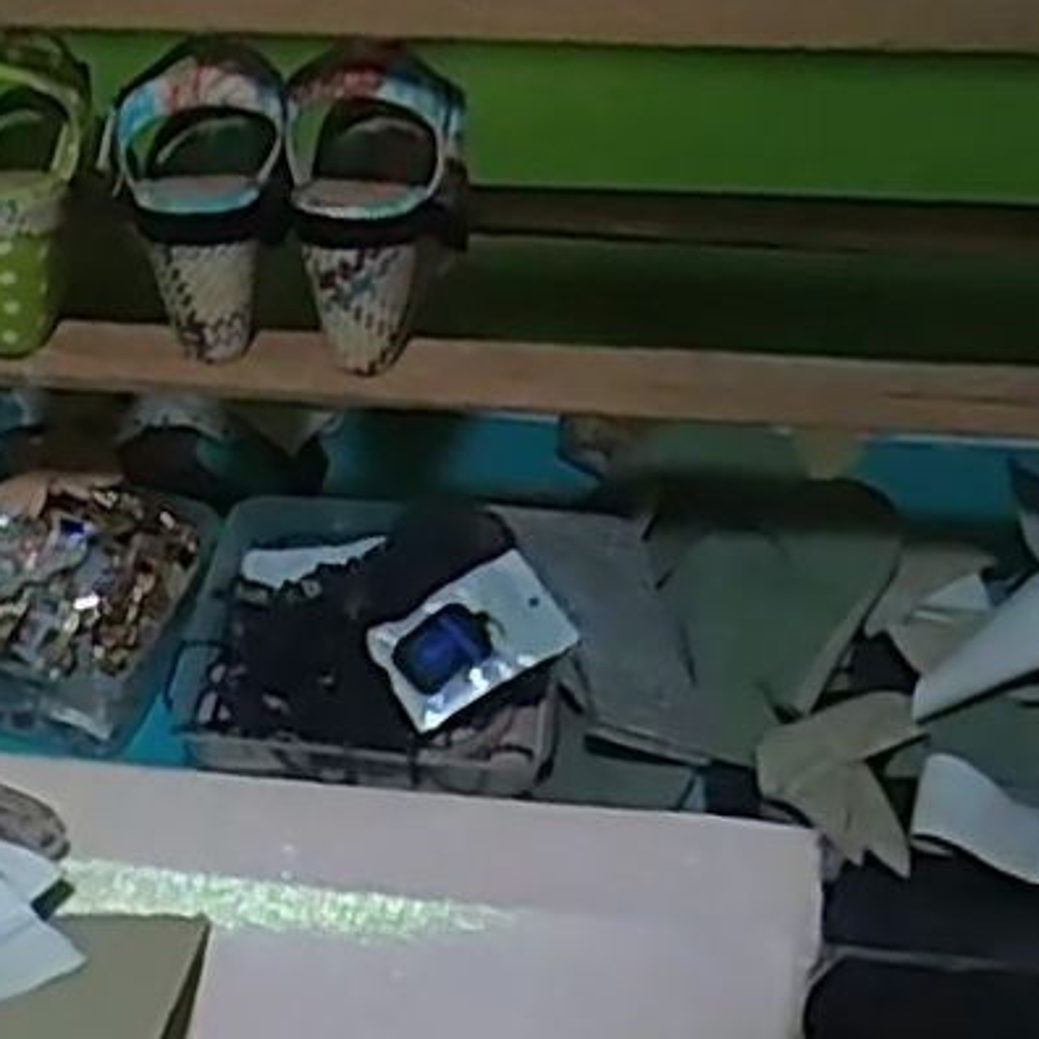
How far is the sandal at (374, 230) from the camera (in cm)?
76.2
